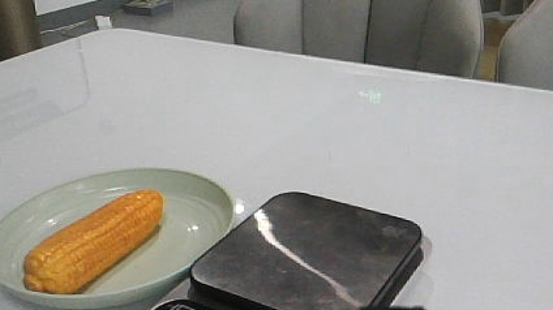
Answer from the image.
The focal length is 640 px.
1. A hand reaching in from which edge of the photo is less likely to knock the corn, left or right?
right
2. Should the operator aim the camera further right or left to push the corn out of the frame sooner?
right
